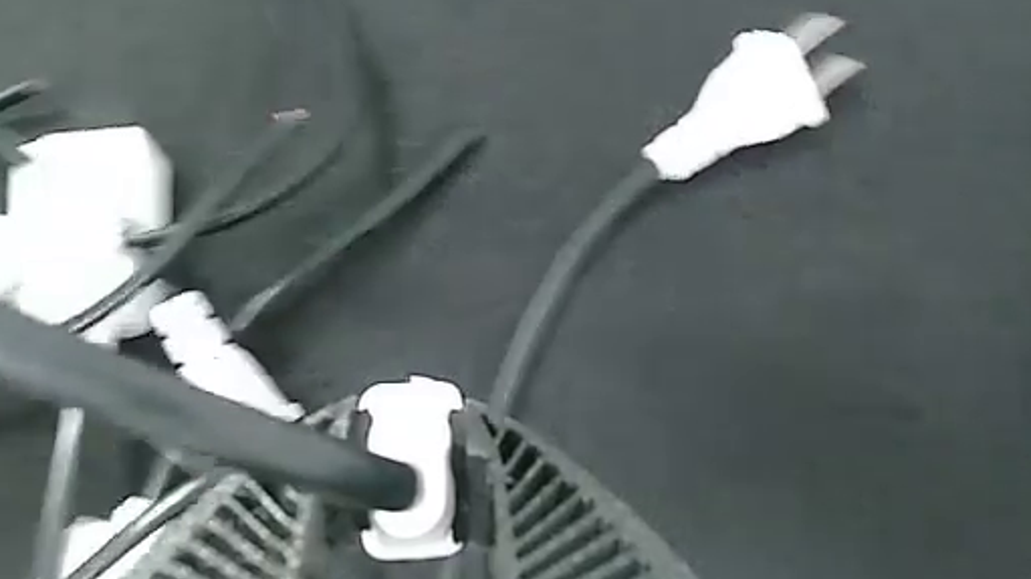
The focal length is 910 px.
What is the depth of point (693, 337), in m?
0.222
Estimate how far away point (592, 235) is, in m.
0.231
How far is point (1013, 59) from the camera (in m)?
0.235
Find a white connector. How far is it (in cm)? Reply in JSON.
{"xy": [765, 93], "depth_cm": 23.0}
